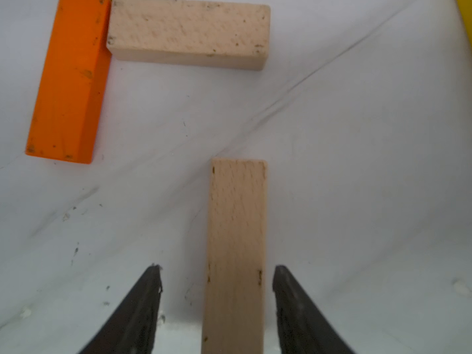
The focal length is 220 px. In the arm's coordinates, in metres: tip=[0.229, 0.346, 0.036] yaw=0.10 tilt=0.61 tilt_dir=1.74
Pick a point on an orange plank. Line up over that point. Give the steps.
Orange plank: pixel (68, 76)
Going straight down, the gripper lands at: (216, 277)
Error right in the picture ≈ -0.078 m
Error up in the picture ≈ 0.089 m
Picture right, in the arm's axes = (cos(yaw), sin(yaw)) = (cos(0.10), sin(0.10)) = (0.995, 0.100)
Picture up, in the arm's axes = (-sin(yaw), cos(yaw)) = (-0.100, 0.995)
Move = error right × picture right + error up × picture up = -0.078 × (0.995, 0.100) + 0.089 × (-0.100, 0.995) = (-0.087, 0.081) m
Goal = tip + move = (0.229, 0.346) + (-0.087, 0.081) = (0.142, 0.427) m
Length of the move = √((-0.087)² + 0.081²) = 0.119 m
Already lined up (within 0.02 m)? 0.119 ≥ 0.02, so no
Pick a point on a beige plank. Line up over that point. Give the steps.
Beige plank: pixel (236, 239)
Going straight down, the gripper lands at: (216, 277)
Error right in the picture ≈ 0.009 m
Error up in the picture ≈ 0.015 m
Picture right, in the arm's axes = (cos(yaw), sin(yaw)) = (cos(0.10), sin(0.10)) = (0.995, 0.100)
Picture up, in the arm's axes = (-sin(yaw), cos(yaw)) = (-0.100, 0.995)
Move = error right × picture right + error up × picture up = 0.009 × (0.995, 0.100) + 0.015 × (-0.100, 0.995) = (0.007, 0.016) m
Goal = tip + move = (0.229, 0.346) + (0.007, 0.016) = (0.236, 0.362) m
Length of the move = √(0.007² + 0.016²) = 0.017 m
Already lined up (within 0.02 m)? 0.017 < 0.02, so yes
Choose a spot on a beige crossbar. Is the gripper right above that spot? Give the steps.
Beige crossbar: pixel (190, 32)
Going straight down, the gripper lands at: (216, 277)
Error right in the picture ≈ -0.016 m
Error up in the picture ≈ 0.113 m
Picture right, in the arm's axes = (cos(yaw), sin(yaw)) = (cos(0.10), sin(0.10)) = (0.995, 0.100)
Picture up, in the arm's axes = (-sin(yaw), cos(yaw)) = (-0.100, 0.995)
Move = error right × picture right + error up × picture up = -0.016 × (0.995, 0.100) + 0.113 × (-0.100, 0.995) = (-0.027, 0.111) m
Goal = tip + move = (0.229, 0.346) + (-0.027, 0.111) = (0.202, 0.457) m
Length of the move = √((-0.027)² + 0.111²) = 0.114 m
Lined up (within 0.02 m)? 0.114 ≥ 0.02, so no
